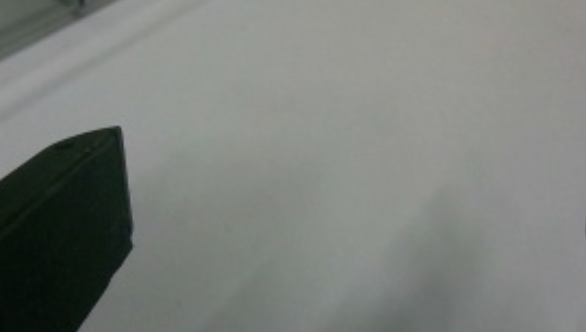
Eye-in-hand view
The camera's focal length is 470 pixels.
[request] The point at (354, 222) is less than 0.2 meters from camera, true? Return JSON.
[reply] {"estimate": true}
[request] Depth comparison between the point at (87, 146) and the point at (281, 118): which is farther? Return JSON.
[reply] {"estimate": "point at (281, 118)"}
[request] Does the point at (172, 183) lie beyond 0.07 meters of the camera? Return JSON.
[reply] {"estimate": true}
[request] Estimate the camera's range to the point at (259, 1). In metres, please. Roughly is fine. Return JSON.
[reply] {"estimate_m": 0.21}
